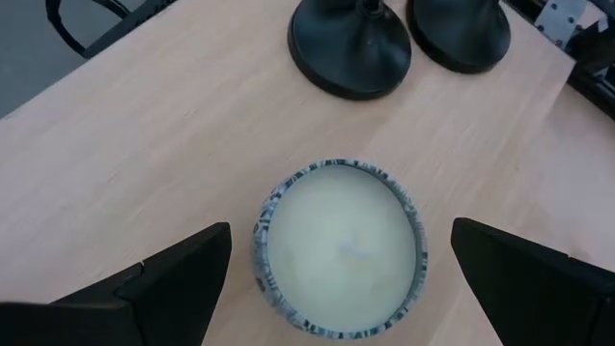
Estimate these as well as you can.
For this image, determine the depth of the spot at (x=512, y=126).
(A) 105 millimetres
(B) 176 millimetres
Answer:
B
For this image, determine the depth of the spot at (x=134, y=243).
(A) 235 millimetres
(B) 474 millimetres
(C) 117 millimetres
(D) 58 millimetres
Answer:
C
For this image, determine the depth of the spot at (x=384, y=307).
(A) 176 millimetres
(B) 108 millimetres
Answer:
B
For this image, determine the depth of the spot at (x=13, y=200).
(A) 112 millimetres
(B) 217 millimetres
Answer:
A
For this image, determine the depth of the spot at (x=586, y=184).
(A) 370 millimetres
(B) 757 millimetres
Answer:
A
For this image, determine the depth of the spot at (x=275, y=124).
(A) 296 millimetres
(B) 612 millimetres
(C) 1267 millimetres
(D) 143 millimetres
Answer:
D
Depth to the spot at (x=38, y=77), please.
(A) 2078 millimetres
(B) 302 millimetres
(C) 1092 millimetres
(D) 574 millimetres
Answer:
C
